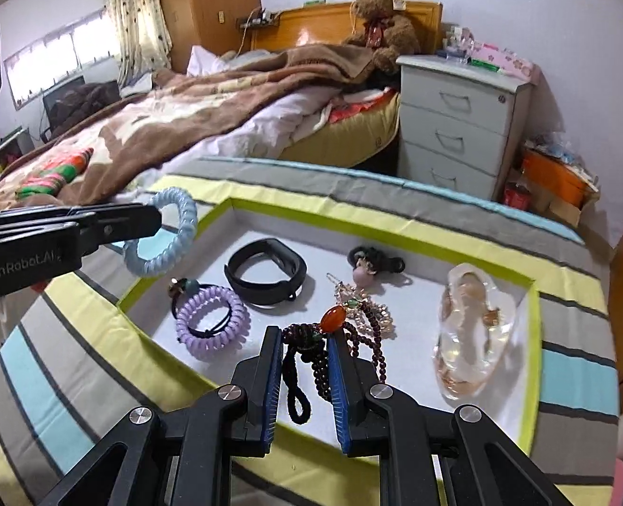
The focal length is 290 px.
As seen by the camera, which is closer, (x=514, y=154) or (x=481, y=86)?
(x=481, y=86)

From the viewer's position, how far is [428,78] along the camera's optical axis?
2.432 feet

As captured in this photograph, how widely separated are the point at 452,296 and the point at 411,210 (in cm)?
13.9

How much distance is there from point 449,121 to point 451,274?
813 mm

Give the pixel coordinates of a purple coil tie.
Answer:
(213, 319)

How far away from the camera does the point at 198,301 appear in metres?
0.205

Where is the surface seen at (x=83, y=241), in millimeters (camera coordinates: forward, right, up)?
(97, -96, 6)

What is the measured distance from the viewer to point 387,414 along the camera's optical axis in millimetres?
68

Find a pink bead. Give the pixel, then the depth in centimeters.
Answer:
(363, 276), 21.0 centimeters

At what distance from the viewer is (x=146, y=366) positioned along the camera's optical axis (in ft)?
0.585

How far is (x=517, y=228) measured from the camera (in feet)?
0.842

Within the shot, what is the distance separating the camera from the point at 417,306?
0.202 meters

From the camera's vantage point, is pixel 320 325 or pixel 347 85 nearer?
pixel 320 325

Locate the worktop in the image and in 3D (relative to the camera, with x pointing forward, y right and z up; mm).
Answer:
[66,372], at (169, -210, -101)

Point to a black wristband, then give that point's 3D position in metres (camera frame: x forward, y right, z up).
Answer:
(266, 272), at (0.236, -0.037, -0.016)

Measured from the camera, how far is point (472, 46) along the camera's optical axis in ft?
2.557

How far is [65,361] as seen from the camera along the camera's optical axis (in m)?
0.177

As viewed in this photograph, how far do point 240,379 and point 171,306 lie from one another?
150mm

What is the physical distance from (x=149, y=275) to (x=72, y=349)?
162 mm

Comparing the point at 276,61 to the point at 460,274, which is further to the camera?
the point at 276,61

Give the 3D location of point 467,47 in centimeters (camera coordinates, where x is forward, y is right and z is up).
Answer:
(76.8, 58.0, 76.1)

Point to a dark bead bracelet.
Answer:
(323,353)
